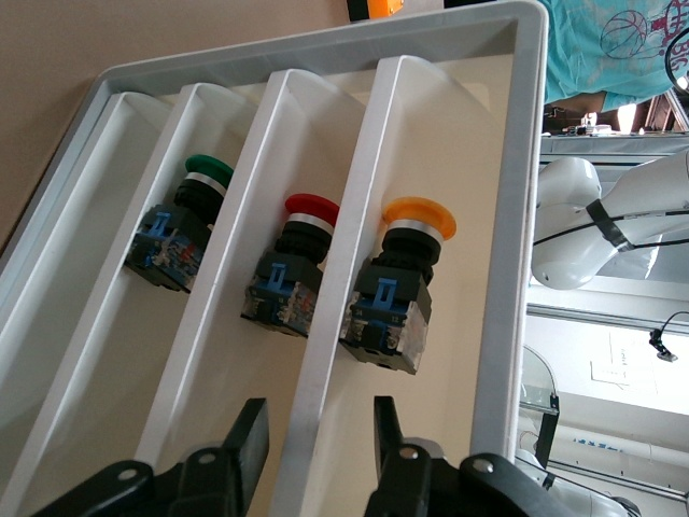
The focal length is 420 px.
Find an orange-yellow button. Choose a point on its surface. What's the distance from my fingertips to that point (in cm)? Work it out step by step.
Where the fingertips would meet: pixel (321, 421), depth: about 16.4 cm
Orange-yellow button: pixel (420, 209), depth: about 19.1 cm
Ahead = object depth - fingertip depth = 19.1 - 16.4 = 2.7 cm
Right of the fingertips: about 4.3 cm
Down from the fingertips: about -8.7 cm
Distance = sqrt(ahead^2 + right^2 + down^2) = sqrt(2.7^2 + 4.3^2 + (-8.7)^2) = 10.1 cm
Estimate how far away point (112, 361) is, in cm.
22.1
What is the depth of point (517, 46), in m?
0.178
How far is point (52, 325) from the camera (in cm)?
25.3
